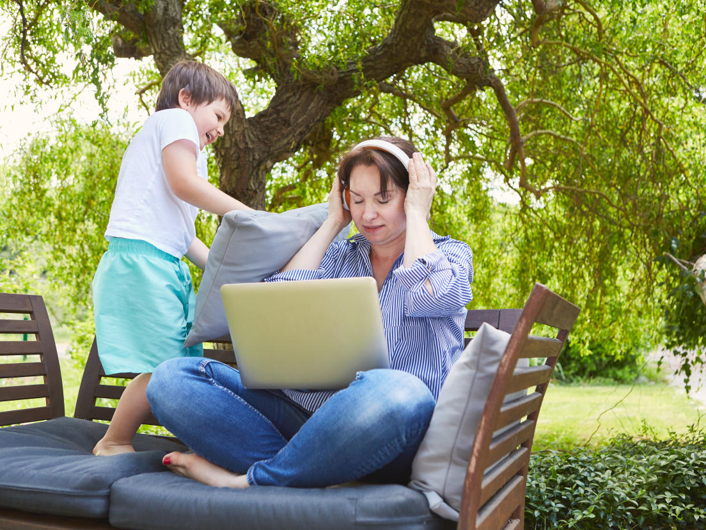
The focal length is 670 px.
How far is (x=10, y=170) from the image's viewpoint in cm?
407

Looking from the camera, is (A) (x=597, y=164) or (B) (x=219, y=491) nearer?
(B) (x=219, y=491)

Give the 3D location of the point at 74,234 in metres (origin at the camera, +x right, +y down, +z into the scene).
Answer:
(-1.81, -0.20, 4.34)

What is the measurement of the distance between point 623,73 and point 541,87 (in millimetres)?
478

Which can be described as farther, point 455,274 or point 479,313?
point 479,313

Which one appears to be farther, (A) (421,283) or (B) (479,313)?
(B) (479,313)

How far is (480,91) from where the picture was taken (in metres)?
4.40

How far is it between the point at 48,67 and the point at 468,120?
2.57 m

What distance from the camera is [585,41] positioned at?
3748 mm

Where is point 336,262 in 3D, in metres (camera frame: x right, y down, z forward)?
(-0.05, -0.01, 1.89)

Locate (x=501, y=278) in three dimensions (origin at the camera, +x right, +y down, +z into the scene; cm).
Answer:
(103, 9, 464)

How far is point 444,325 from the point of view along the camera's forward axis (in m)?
1.63

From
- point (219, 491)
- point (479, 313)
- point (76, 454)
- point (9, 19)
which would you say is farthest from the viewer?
point (9, 19)

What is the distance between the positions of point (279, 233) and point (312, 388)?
1.54 ft

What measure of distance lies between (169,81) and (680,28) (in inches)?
128

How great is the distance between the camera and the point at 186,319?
77.6 inches

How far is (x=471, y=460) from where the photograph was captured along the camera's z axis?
1.17 m

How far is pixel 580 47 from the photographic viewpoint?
3791 millimetres

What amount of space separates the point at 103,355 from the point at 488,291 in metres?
3.13

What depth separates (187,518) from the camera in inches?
52.9

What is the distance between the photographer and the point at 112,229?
187cm

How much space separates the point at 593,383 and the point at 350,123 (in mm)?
6955

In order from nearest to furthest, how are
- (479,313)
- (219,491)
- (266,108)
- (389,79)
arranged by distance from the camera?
1. (219,491)
2. (479,313)
3. (266,108)
4. (389,79)
